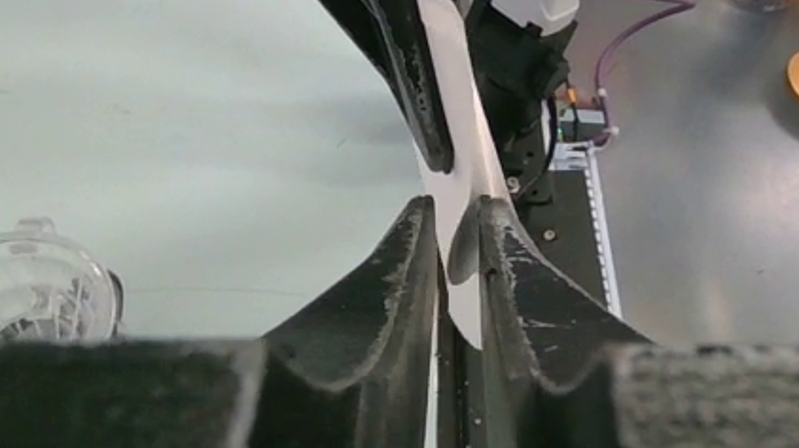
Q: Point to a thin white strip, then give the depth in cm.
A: <461, 137>, 17.1 cm
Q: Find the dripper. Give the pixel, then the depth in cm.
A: <4, 288>, 39.9 cm
